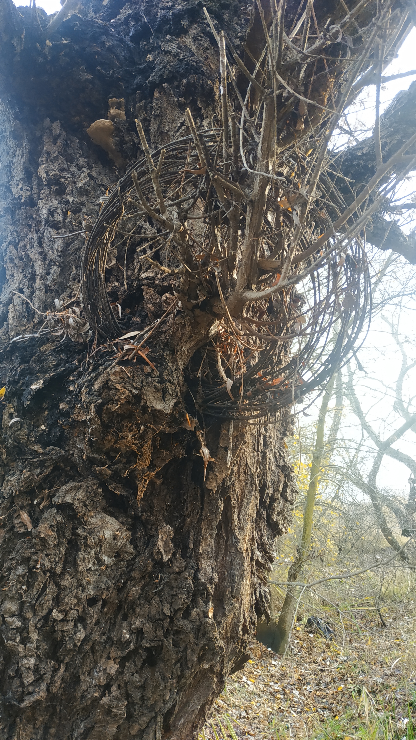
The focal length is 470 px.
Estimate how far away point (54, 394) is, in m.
0.787
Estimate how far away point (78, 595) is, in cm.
69.4
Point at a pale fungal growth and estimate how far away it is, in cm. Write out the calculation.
Position in the image: (106, 139)
Endpoints: (95, 121), (121, 168)
Size in the image = sqrt((121 - 95)^2 + (168 - 121)^2) = 54 px
Real size: about 11.6 cm
Distance from the camera = focal length * real size / size in the image = 470 * 11.6 / 54 = 101.0 cm
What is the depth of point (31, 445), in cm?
75.7
